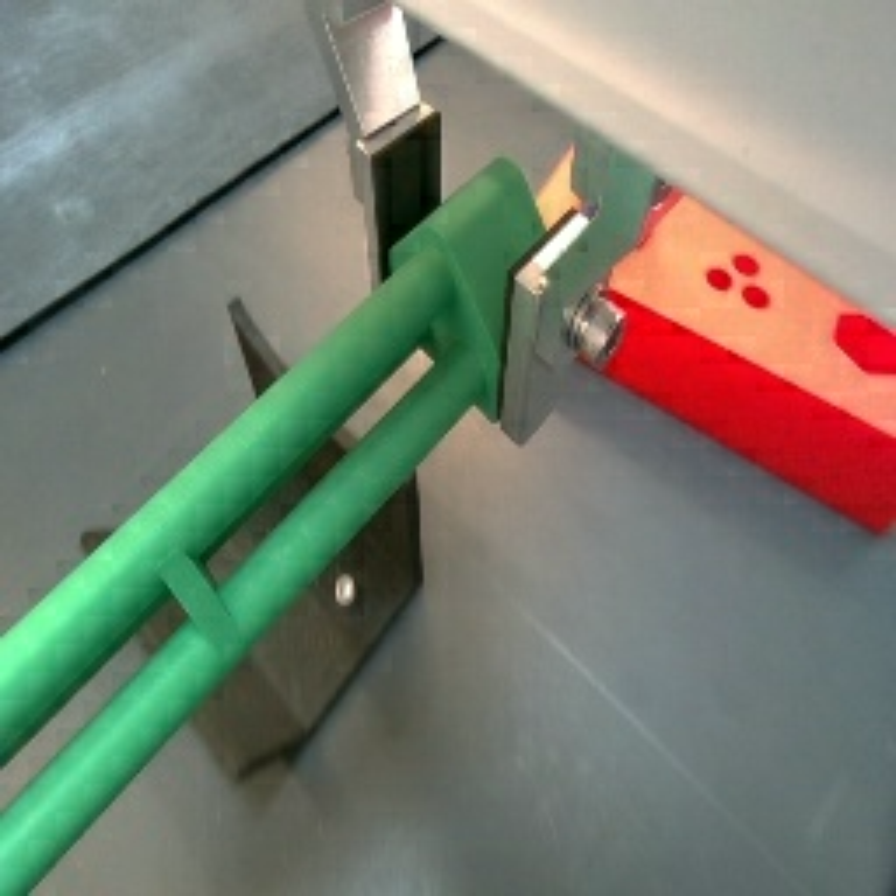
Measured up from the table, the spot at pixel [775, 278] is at 5 centimetres.
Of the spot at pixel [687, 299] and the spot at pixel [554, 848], the spot at pixel [687, 299] is higher.
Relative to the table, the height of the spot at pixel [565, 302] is 18 centimetres.
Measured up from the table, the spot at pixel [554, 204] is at 5 centimetres.
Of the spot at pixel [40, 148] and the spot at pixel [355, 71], the spot at pixel [355, 71] is higher.
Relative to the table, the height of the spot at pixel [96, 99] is 6 centimetres.
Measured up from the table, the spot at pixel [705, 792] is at 0 centimetres.
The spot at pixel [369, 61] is 19 centimetres above the table.
